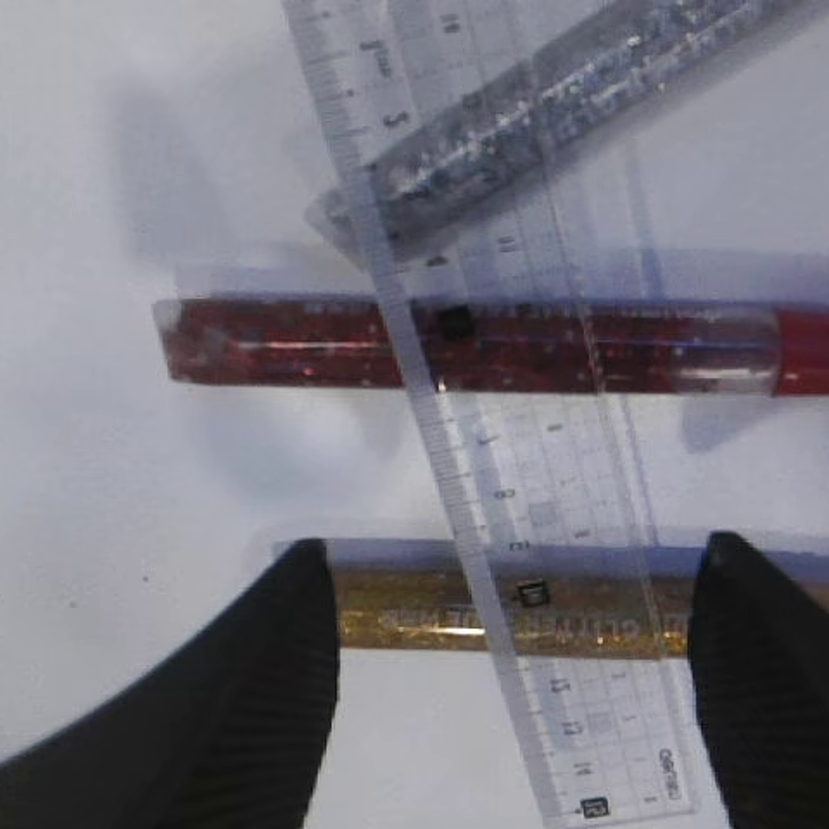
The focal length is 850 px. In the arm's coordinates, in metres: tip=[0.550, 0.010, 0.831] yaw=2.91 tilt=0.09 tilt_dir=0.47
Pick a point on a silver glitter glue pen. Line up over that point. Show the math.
Silver glitter glue pen: at (567, 95)
Spot straight below the gripper: (517, 459)
Offset right in the image ≈ 0.007 m
Offset up in the image ≈ 0.058 m
Image right, in the arm's axes = (cos(yaw), sin(yaw)) = (cos(2.91), sin(2.91)) = (-0.973, 0.230)
Image up, in the arm's axes = (-sin(yaw), cos(yaw)) = (-0.230, -0.973)
Move = offset right × image right + offset up × image up = 0.007 × (-0.973, 0.230) + 0.058 × (-0.230, -0.973) = (-0.020, -0.055) m
Goal = tip + move = (0.550, 0.010) + (-0.020, -0.055) = (0.530, -0.045) m
Distance to move = √((-0.020)² + (-0.055)²) = 0.059 m
Lined up already (within 0.02 m)? 0.059 ≥ 0.02, so no
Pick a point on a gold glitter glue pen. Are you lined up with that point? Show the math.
Gold glitter glue pen: at (653, 619)
Spot straight below the gripper: (517, 459)
Offset right in the image ≈ 0.025 m
Offset up in the image ≈ -0.030 m
Image right, in the arm's axes = (cos(yaw), sin(yaw)) = (cos(2.91), sin(2.91)) = (-0.973, 0.230)
Image up, in the arm's axes = (-sin(yaw), cos(yaw)) = (-0.230, -0.973)
Move = offset right × image right + offset up × image up = 0.025 × (-0.973, 0.230) + (-0.030) × (-0.230, -0.973) = (-0.017, 0.035) m
Goal = tip + move = (0.550, 0.010) + (-0.017, 0.035) = (0.533, 0.045) m
Distance to move = √((-0.017)² + 0.035²) = 0.039 m
Lined up (within 0.02 m)? 0.039 ≥ 0.02, so no
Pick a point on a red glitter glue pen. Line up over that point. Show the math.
Red glitter glue pen: at (567, 346)
Spot straight below the gripper: (517, 459)
Offset right in the image ≈ 0.007 m
Offset up in the image ≈ 0.021 m
Image right, in the arm's axes = (cos(yaw), sin(yaw)) = (cos(2.91), sin(2.91)) = (-0.973, 0.230)
Image up, in the arm's axes = (-sin(yaw), cos(yaw)) = (-0.230, -0.973)
Move = offset right × image right + offset up × image up = 0.007 × (-0.973, 0.230) + 0.021 × (-0.230, -0.973) = (-0.012, -0.019) m
Goal = tip + move = (0.550, 0.010) + (-0.012, -0.019) = (0.538, -0.009) m
Distance to move = √((-0.012)² + (-0.019)²) = 0.022 m
Lined up already (within 0.02 m)? 0.022 ≥ 0.02, so no
